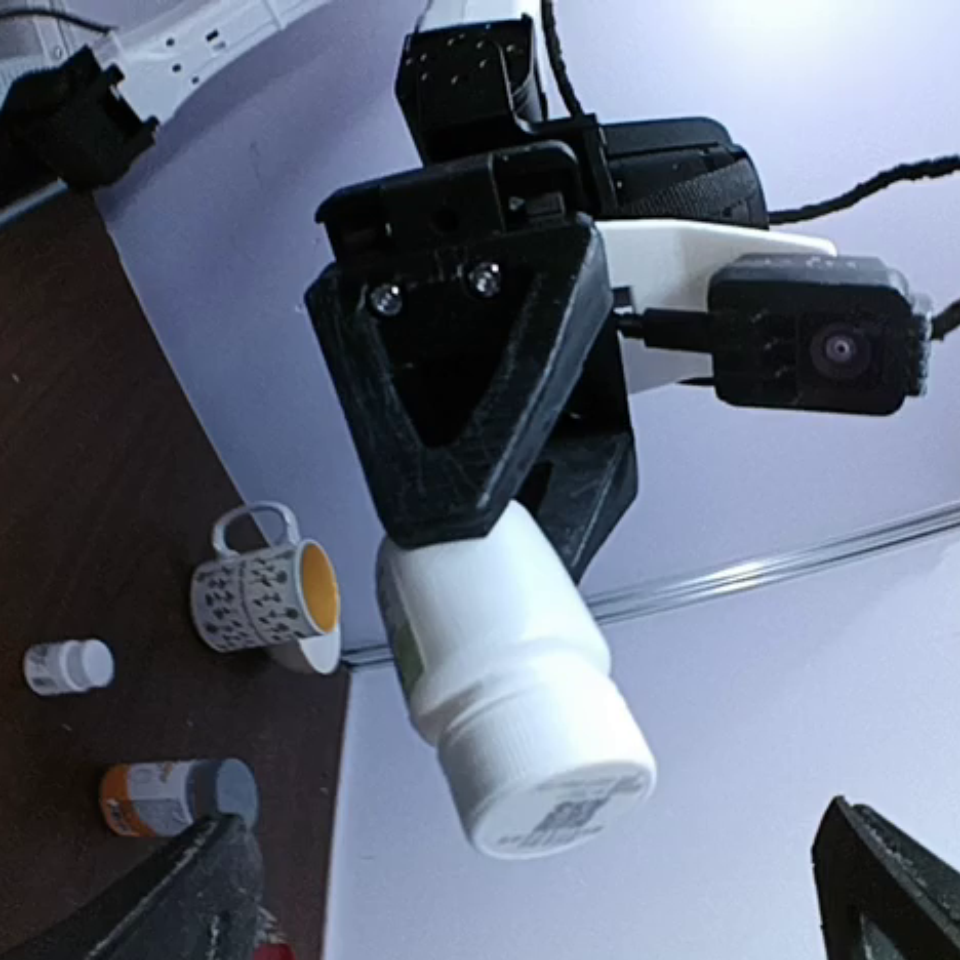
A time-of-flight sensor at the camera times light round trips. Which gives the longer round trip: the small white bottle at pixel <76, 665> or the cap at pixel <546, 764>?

the small white bottle

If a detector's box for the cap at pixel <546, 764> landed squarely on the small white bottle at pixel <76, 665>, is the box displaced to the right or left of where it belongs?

left

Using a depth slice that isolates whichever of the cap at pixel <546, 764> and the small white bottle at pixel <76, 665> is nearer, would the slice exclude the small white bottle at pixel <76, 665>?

yes

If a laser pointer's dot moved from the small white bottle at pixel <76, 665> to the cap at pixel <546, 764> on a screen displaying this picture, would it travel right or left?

right

